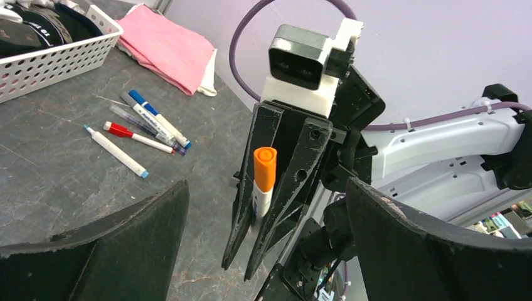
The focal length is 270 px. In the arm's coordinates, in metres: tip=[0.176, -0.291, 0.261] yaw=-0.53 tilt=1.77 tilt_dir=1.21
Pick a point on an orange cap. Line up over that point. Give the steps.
Orange cap: at (265, 153)
Where the gripper would land: below the image
Error right in the image ≈ -0.010 m
Error up in the image ≈ 0.009 m
Image right, in the arm's axes = (cos(yaw), sin(yaw)) = (cos(-0.53), sin(-0.53)) = (0.863, -0.506)
Image up, in the arm's axes = (-sin(yaw), cos(yaw)) = (0.506, 0.863)
Move = error right · image right + error up · image up = -0.010 · (0.863, -0.506) + 0.009 · (0.506, 0.863) = (-0.004, 0.013) m
Target = tip + move = (0.176, -0.291) + (-0.004, 0.013) = (0.172, -0.278) m
Distance to move = √((-0.004)² + 0.013²) = 0.014 m
Lined up already (within 0.02 m)? 0.014 < 0.02, so yes
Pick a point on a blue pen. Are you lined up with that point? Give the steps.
Blue pen: at (135, 95)
Where the gripper would land: below the image
Error right in the image ≈ -0.124 m
Error up in the image ≈ 0.339 m
Image right, in the arm's axes = (cos(yaw), sin(yaw)) = (cos(-0.53), sin(-0.53)) = (0.863, -0.506)
Image up, in the arm's axes = (-sin(yaw), cos(yaw)) = (0.506, 0.863)
Move = error right · image right + error up · image up = -0.124 · (0.863, -0.506) + 0.339 · (0.506, 0.863) = (0.065, 0.355) m
Target = tip + move = (0.176, -0.291) + (0.065, 0.355) = (0.241, 0.064) m
Distance to move = √(0.065² + 0.355²) = 0.361 m
Lined up (within 0.02 m)? 0.361 ≥ 0.02, so no
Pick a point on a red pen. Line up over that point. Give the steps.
Red pen: at (113, 128)
Where the gripper would land: below the image
Error right in the image ≈ -0.117 m
Error up in the image ≈ 0.241 m
Image right, in the arm's axes = (cos(yaw), sin(yaw)) = (cos(-0.53), sin(-0.53)) = (0.863, -0.506)
Image up, in the arm's axes = (-sin(yaw), cos(yaw)) = (0.506, 0.863)
Move = error right · image right + error up · image up = -0.117 · (0.863, -0.506) + 0.241 · (0.506, 0.863) = (0.021, 0.267) m
Target = tip + move = (0.176, -0.291) + (0.021, 0.267) = (0.197, -0.024) m
Distance to move = √(0.021² + 0.267²) = 0.268 m
Lined up already (within 0.02 m)? 0.268 ≥ 0.02, so no
